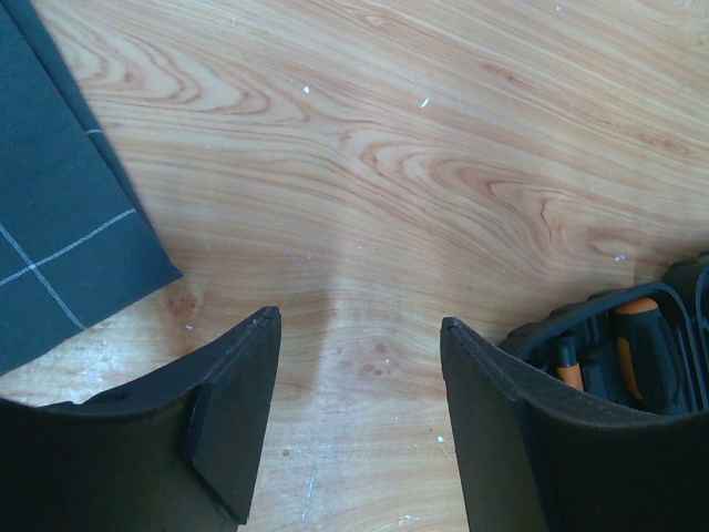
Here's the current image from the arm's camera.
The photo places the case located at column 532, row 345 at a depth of 7.9 inches.
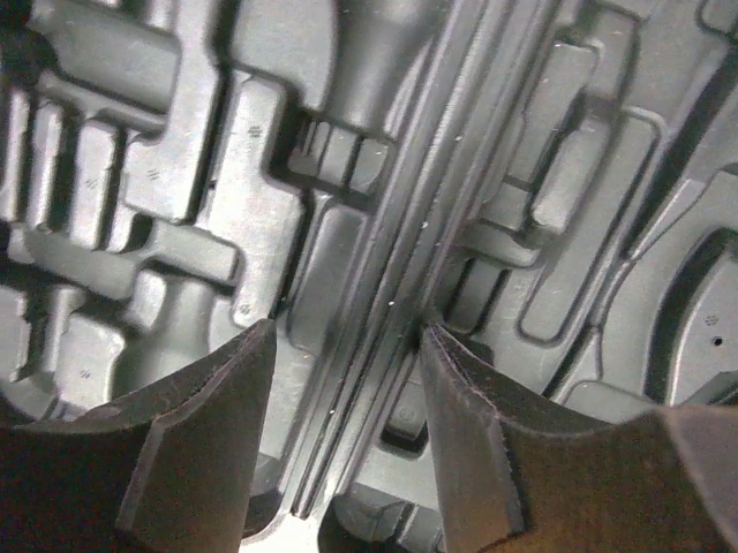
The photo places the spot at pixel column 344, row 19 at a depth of 5.1 inches.
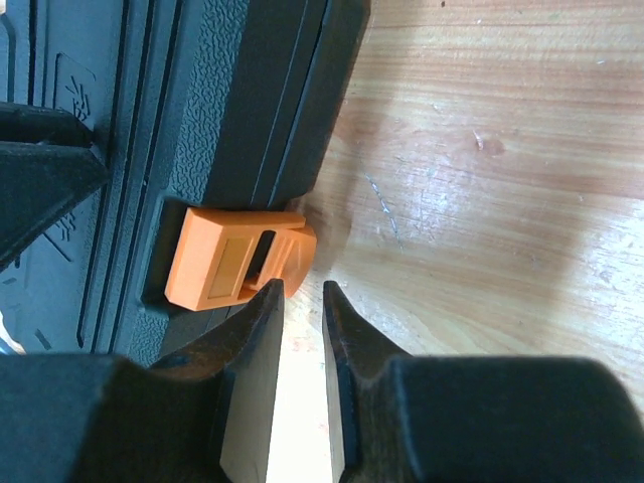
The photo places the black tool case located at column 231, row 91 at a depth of 4.1 inches.
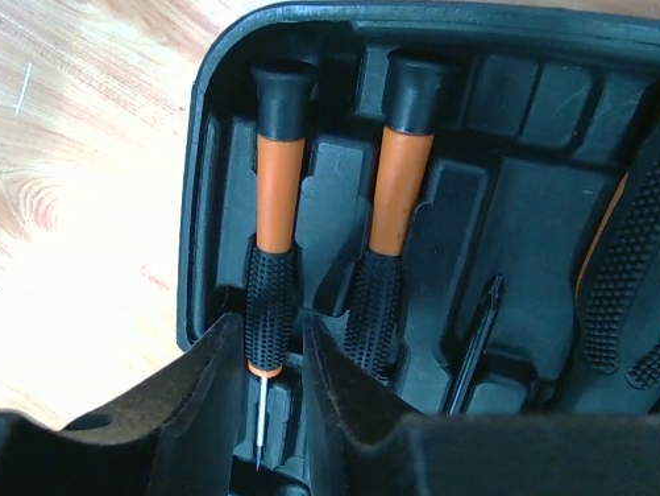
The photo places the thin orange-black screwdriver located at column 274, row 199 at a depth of 5.3 inches.
